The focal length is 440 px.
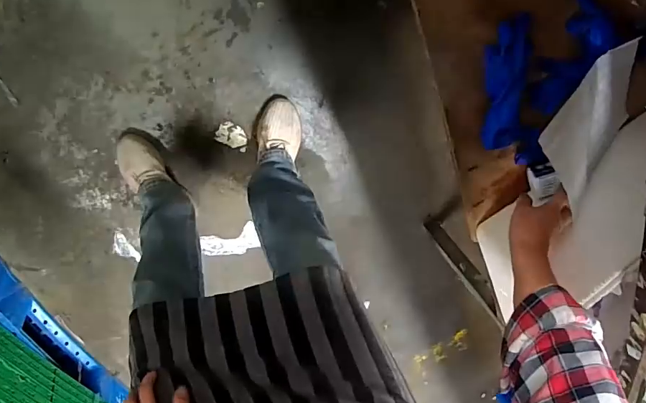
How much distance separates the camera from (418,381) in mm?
1519

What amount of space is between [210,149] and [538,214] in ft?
2.254

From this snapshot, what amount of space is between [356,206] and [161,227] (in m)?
0.502

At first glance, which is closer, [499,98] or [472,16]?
[472,16]

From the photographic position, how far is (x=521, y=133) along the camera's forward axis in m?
0.567

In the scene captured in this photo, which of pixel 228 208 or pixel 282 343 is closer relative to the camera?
pixel 282 343

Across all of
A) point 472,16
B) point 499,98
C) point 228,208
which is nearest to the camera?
point 472,16

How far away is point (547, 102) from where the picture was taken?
551 millimetres

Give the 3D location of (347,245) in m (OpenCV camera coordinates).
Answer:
(0.061, 0.112, 1.132)

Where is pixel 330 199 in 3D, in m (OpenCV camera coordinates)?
(0.017, -0.006, 1.056)

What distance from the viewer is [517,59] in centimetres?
50.7

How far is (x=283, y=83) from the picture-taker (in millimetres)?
884

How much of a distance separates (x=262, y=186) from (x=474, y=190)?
41.3 cm

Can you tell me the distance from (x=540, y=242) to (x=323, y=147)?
1.993ft

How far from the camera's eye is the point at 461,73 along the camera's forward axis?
509 millimetres

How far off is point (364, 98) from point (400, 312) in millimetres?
695

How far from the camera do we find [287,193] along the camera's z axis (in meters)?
0.816

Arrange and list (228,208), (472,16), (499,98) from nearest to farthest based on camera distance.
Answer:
(472,16) < (499,98) < (228,208)

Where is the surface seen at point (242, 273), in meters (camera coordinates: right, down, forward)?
(-0.205, 0.178, 1.092)

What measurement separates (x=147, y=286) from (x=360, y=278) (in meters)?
0.701

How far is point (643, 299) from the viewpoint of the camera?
1.032 feet

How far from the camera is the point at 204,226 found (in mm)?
1030

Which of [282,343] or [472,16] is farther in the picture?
[282,343]
